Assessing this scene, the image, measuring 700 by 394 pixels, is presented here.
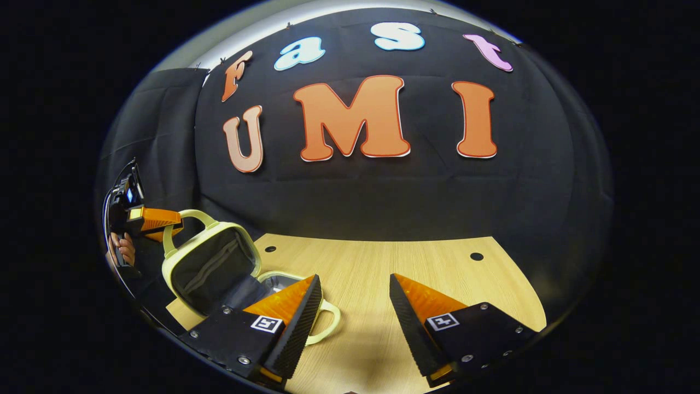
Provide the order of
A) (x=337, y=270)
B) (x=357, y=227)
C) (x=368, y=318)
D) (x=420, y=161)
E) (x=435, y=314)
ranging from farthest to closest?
(x=357, y=227) > (x=337, y=270) > (x=420, y=161) > (x=368, y=318) > (x=435, y=314)

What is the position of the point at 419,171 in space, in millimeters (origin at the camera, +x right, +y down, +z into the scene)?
(213, -147, 501)

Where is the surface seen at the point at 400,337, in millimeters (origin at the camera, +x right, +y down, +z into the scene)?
(111, 304, 291)

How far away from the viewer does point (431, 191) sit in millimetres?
529

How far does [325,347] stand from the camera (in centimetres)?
28.0

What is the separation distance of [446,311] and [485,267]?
557 millimetres

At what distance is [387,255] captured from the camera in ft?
1.99

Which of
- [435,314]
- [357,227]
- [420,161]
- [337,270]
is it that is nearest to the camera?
[435,314]

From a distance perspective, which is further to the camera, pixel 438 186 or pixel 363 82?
pixel 438 186

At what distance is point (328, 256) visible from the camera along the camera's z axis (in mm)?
634

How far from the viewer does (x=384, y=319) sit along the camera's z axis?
1.147 feet

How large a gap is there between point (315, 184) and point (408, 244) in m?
0.42

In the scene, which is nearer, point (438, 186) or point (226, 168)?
point (438, 186)

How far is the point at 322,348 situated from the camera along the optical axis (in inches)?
10.90

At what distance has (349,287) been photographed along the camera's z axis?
18.75 inches

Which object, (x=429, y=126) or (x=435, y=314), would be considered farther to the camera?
(x=429, y=126)

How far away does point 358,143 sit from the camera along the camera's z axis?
491mm

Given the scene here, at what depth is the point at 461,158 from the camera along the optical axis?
0.45 metres

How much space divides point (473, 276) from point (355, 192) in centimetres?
49.7

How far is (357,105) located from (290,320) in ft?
1.80

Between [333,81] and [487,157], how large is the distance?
541 millimetres

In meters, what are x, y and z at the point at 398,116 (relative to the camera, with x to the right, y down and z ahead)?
(0.138, -0.309, 0.423)

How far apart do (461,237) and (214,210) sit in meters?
1.21
